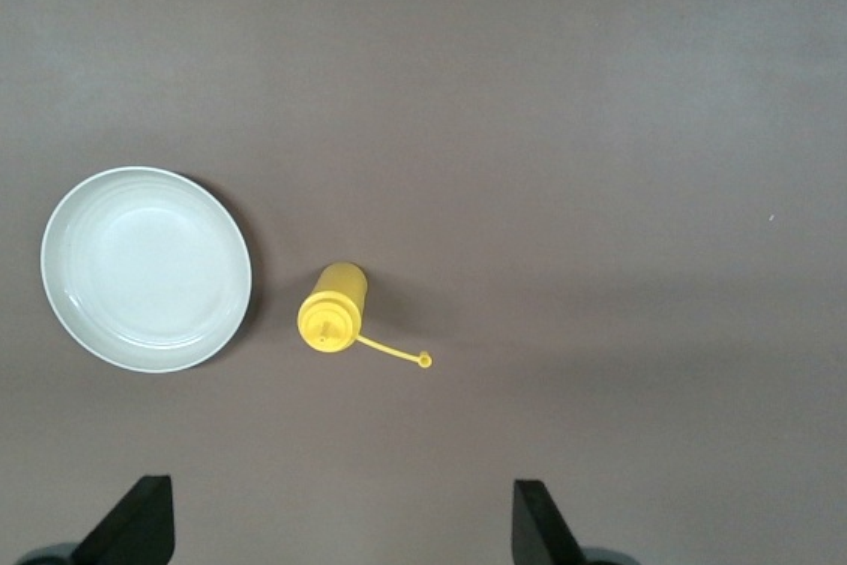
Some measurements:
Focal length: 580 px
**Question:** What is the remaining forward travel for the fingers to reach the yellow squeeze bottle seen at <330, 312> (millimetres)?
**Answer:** 256 mm

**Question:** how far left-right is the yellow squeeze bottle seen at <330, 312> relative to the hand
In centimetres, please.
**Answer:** left by 2.7 cm

